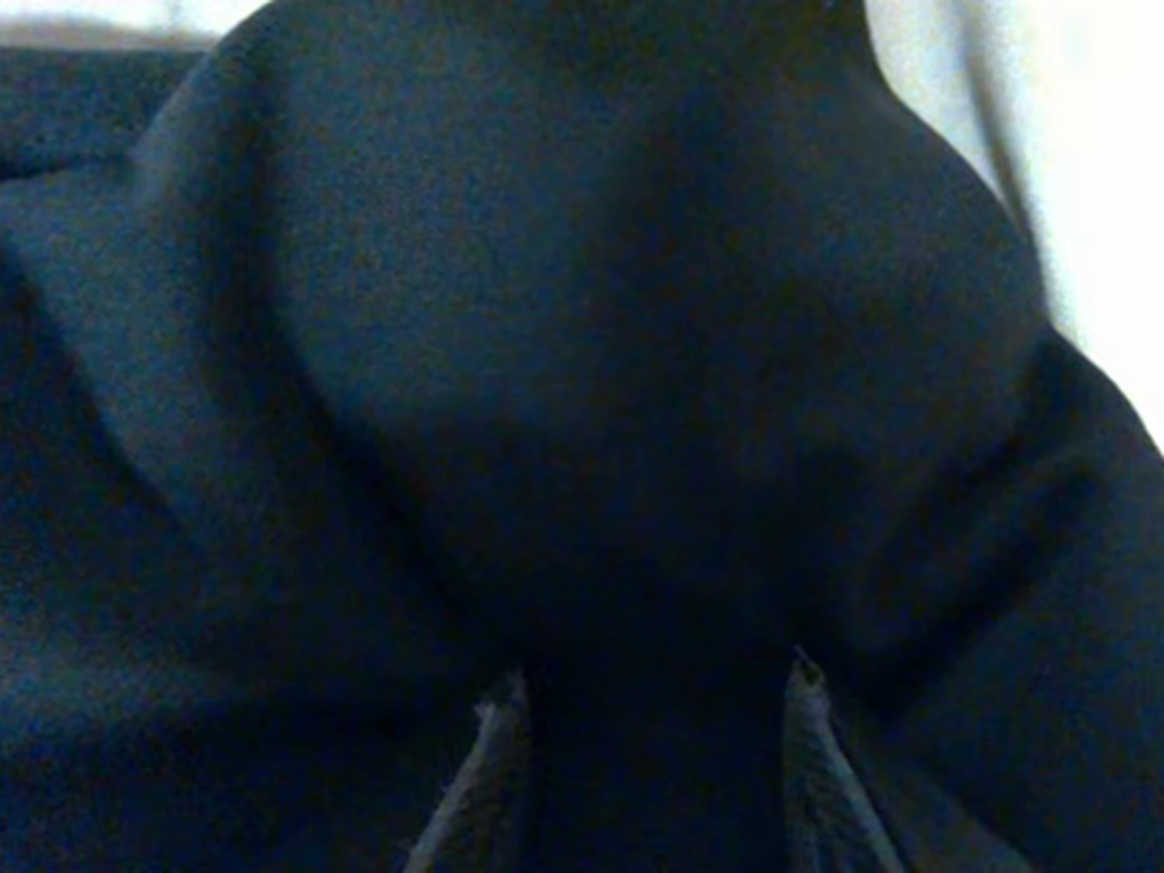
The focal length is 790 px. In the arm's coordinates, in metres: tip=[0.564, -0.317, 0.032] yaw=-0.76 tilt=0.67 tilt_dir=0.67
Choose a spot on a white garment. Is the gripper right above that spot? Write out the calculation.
White garment: at (1111, 105)
Going straight down, the gripper lands at: (648, 711)
Offset right in the image ≈ 0.090 m
Offset up in the image ≈ 0.110 m
Image right, in the arm's axes = (cos(yaw), sin(yaw)) = (cos(-0.76), sin(-0.76)) = (0.725, -0.689)
Image up, in the arm's axes = (-sin(yaw), cos(yaw)) = (0.689, 0.725)
Move = offset right * image right + offset up * image up = 0.090 * (0.725, -0.689) + 0.110 * (0.689, 0.725) = (0.141, 0.018) m
Target = tip + move = (0.564, -0.317) + (0.141, 0.018) = (0.705, -0.299) m
Length of the move = sqrt(0.141^2 + 0.018^2) = 0.142 m
Lined up (within 0.02 m)? 0.142 >= 0.02, so no
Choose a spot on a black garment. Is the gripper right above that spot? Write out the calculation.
Black garment: at (476, 343)
Going straight down, the gripper lands at: (648, 711)
Offset right in the image ≈ -0.026 m
Offset up in the image ≈ 0.049 m
Image right, in the arm's axes = (cos(yaw), sin(yaw)) = (cos(-0.76), sin(-0.76)) = (0.725, -0.689)
Image up, in the arm's axes = (-sin(yaw), cos(yaw)) = (0.689, 0.725)
Move = offset right * image right + offset up * image up = -0.026 * (0.725, -0.689) + 0.049 * (0.689, 0.725) = (0.015, 0.053) m
Target = tip + move = (0.564, -0.317) + (0.015, 0.053) = (0.579, -0.264) m
Length of the move = sqrt(0.015^2 + 0.053^2) = 0.055 m
Lined up (within 0.02 m)? 0.055 >= 0.02, so no
